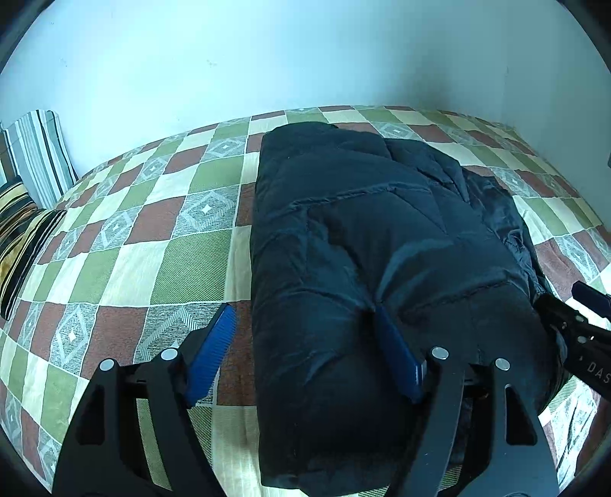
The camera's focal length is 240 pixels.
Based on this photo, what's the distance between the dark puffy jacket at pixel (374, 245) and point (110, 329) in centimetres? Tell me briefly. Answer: About 28.6 cm.
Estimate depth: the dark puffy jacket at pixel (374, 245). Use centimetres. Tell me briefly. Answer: 13.6 cm from the camera.
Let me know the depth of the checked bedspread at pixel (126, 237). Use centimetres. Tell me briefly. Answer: Depth: 28.5 cm.
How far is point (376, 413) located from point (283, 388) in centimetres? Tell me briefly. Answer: approx 4.3 cm
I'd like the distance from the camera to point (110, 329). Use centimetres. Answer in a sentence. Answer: Point (110, 329) sits about 18.9 cm away.
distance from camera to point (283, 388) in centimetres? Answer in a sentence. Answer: The camera is 9.4 cm from point (283, 388).
